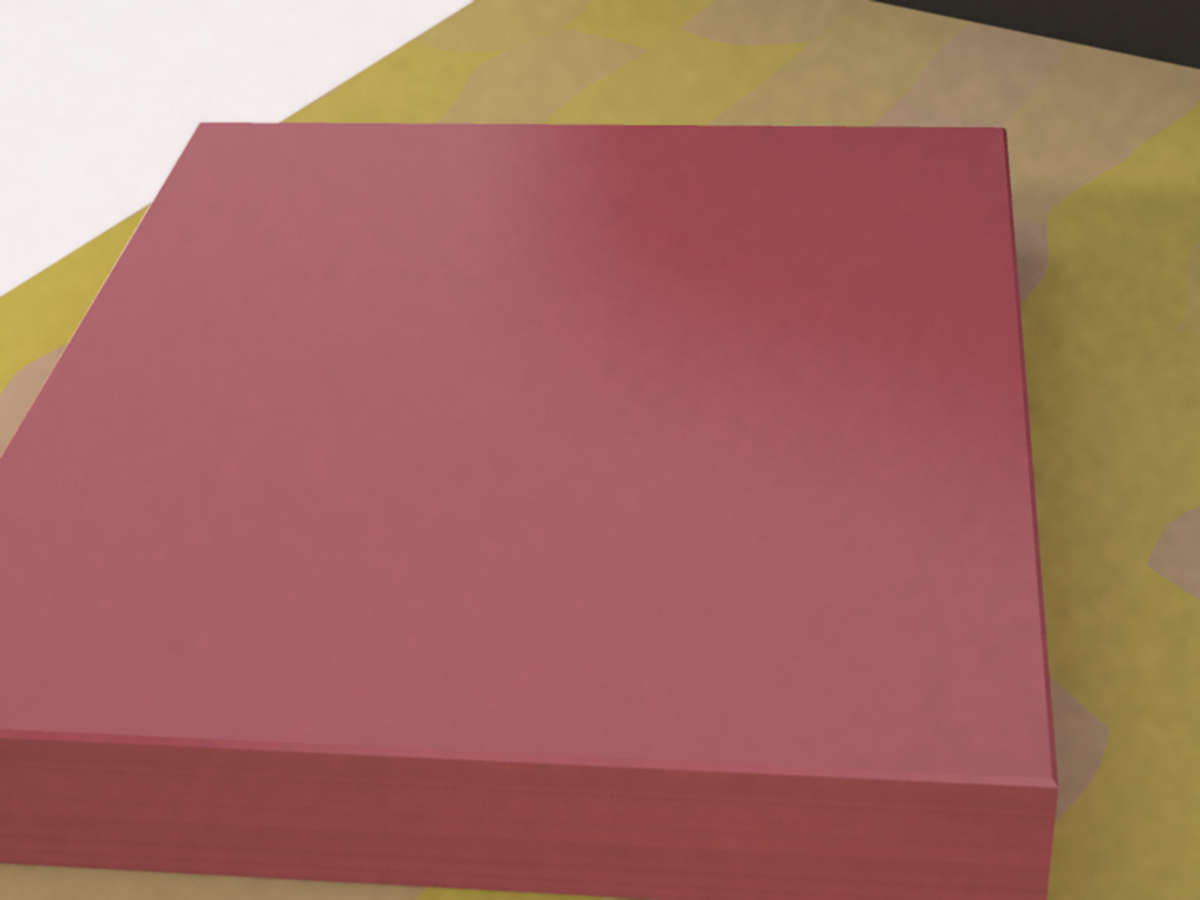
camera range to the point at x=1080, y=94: 458 mm
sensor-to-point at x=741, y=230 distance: 366 mm
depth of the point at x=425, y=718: 269 mm
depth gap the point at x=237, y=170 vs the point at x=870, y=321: 55 mm
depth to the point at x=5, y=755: 274 mm
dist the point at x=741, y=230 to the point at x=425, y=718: 131 mm
